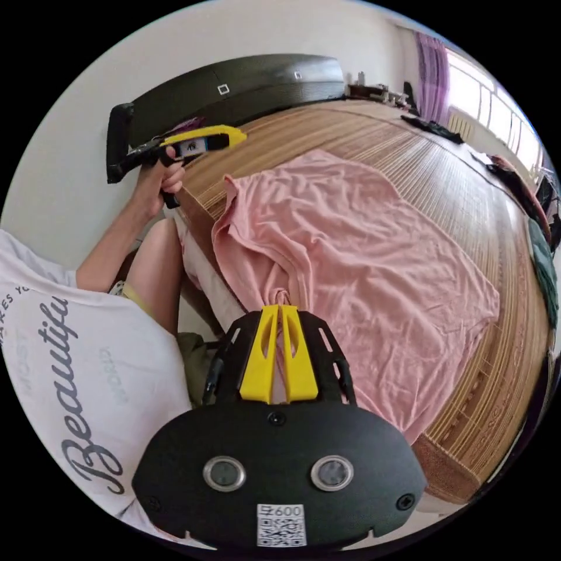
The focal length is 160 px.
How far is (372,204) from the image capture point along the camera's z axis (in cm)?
27.5

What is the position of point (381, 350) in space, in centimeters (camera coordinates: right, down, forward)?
(13.5, 8.4, 18.7)

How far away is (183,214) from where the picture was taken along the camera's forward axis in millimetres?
399

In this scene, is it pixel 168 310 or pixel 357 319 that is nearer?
pixel 357 319

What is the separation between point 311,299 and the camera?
0.760 ft

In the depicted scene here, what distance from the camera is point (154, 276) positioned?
0.387m

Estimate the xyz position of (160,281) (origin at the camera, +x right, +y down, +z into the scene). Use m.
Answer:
(-0.343, -0.018, 0.400)

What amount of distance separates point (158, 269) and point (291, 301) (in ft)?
1.343

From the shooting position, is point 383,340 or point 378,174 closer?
point 383,340

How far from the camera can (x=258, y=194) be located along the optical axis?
34.5cm

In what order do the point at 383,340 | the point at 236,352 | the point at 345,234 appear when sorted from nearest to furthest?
1. the point at 236,352
2. the point at 383,340
3. the point at 345,234

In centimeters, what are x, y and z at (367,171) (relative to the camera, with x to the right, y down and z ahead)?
(21.4, -28.4, 31.2)

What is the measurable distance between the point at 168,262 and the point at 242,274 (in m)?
0.322

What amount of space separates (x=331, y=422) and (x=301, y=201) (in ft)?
1.132

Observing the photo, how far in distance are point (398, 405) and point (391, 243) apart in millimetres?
253

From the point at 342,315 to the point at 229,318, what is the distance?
7.34 inches

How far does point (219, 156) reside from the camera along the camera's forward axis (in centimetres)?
52.8

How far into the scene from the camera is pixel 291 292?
241 millimetres

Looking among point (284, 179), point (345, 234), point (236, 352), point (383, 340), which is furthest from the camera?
point (284, 179)

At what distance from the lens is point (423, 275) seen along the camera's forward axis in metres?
0.207

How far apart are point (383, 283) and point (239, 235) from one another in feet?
0.845

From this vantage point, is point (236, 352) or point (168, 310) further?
point (168, 310)

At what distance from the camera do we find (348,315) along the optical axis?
0.213 meters
